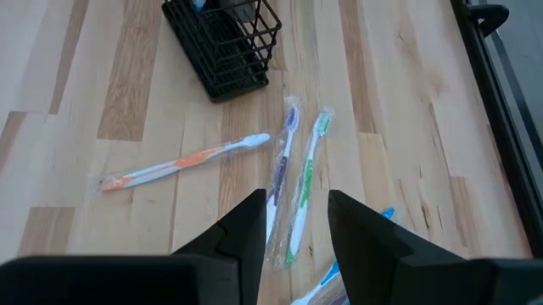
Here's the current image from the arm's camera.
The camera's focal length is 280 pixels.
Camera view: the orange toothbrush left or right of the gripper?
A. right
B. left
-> B. left
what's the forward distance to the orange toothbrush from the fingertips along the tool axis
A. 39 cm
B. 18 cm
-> B. 18 cm
